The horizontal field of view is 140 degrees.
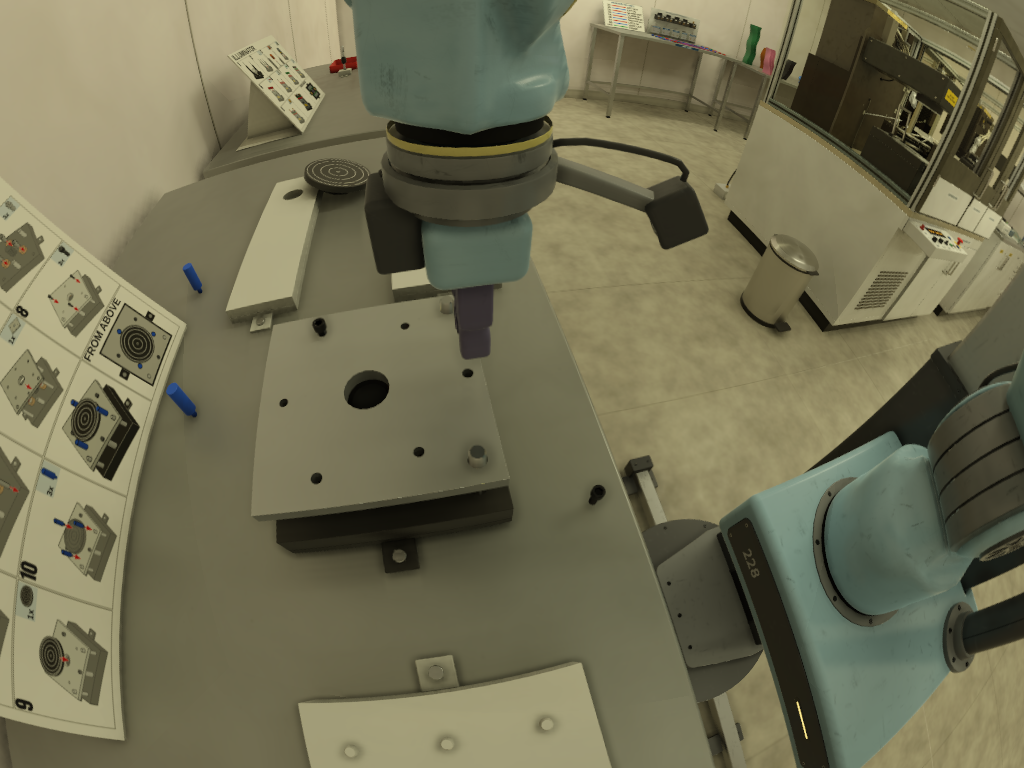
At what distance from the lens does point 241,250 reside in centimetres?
45.6

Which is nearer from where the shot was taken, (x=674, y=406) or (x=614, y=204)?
(x=674, y=406)

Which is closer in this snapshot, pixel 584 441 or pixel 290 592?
pixel 290 592

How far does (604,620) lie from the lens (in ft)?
0.792

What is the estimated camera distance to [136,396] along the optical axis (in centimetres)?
28.6

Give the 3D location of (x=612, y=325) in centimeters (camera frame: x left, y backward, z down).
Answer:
(-39.3, -159.4, -22.9)

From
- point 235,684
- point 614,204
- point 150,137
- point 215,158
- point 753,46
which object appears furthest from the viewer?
point 753,46

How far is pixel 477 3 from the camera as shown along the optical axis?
75mm

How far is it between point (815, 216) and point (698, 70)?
126.84 inches

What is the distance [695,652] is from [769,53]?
4.903 metres

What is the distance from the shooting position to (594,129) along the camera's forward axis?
2974 mm

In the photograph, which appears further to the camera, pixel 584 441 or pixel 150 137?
pixel 150 137

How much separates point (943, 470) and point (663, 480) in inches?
41.77

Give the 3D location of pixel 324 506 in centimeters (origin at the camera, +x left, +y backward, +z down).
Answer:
(10.3, -20.8, 6.7)

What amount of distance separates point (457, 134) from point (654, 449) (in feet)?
4.231

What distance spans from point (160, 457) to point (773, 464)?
1.590 meters

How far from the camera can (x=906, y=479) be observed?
0.768 ft

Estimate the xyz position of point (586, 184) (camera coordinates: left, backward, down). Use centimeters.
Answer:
(-3.0, -15.3, -8.0)

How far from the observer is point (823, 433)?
1.340 m

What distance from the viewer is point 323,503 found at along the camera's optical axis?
20.9 centimetres

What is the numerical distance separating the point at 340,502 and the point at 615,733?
224 mm

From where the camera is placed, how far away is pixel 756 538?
33.0 centimetres

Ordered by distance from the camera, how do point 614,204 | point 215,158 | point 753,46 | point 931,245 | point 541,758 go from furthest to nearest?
point 753,46, point 614,204, point 931,245, point 215,158, point 541,758
